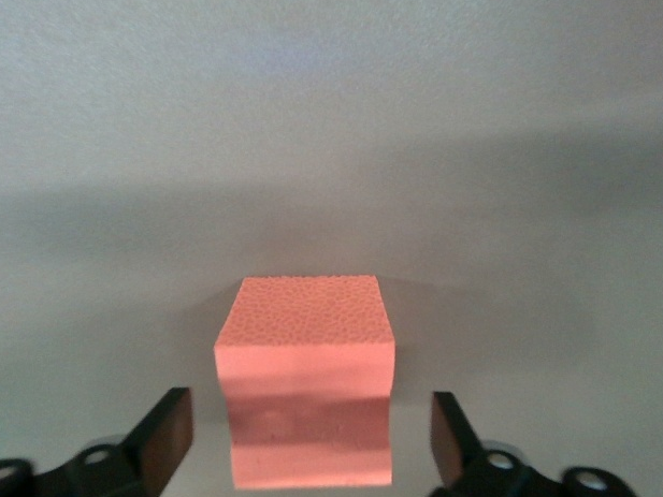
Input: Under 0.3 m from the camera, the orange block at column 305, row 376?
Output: Yes.
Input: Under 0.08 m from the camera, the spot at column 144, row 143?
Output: No.
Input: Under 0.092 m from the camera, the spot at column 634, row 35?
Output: No.
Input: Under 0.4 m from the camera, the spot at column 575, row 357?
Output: Yes.
